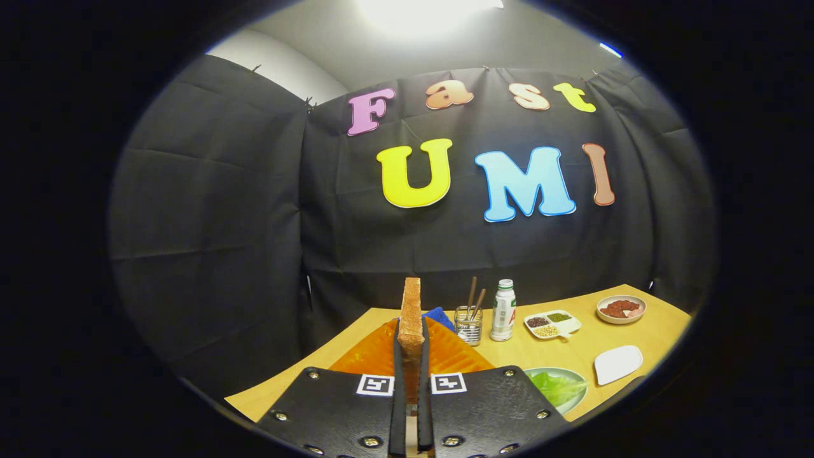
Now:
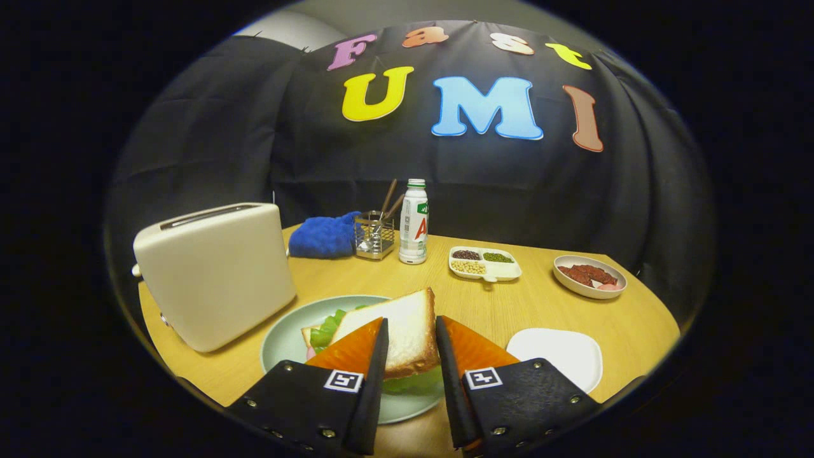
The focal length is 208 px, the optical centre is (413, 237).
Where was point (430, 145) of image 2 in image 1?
[484, 231]
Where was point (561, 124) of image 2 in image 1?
[586, 188]
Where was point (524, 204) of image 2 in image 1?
[564, 267]
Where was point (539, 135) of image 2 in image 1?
[573, 207]
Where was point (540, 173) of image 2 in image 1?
[574, 239]
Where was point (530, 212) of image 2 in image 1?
[569, 271]
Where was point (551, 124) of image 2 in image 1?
[578, 192]
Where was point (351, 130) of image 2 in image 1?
[399, 217]
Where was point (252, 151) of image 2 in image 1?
[280, 234]
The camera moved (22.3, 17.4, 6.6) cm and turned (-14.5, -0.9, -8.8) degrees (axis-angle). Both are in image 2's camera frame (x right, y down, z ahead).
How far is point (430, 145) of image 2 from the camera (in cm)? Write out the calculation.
Same point in image 1: (484, 231)
Lens distortion: too large to triangulate
Depth by eye ≈ 60.3 cm
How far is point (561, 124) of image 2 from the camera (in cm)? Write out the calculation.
Same point in image 1: (586, 188)
Lens distortion: too large to triangulate
Depth by eye ≈ 44.6 cm
